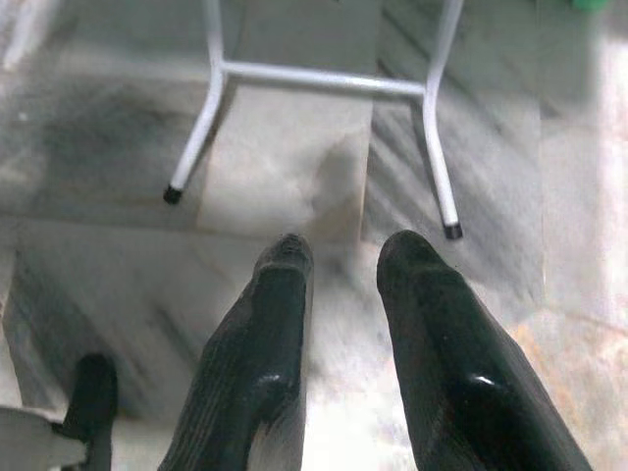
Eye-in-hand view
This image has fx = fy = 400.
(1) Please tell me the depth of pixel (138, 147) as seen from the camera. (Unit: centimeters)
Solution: Approx. 79.4 centimeters
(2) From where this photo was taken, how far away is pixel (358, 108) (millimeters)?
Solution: Approx. 785 millimeters
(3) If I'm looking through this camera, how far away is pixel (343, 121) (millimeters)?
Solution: Approx. 778 millimeters
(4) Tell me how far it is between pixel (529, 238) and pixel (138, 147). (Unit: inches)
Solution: Approx. 30.4 inches
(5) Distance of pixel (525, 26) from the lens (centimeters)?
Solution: Approx. 84.8 centimeters
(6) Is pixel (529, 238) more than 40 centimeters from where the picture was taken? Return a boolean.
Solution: True
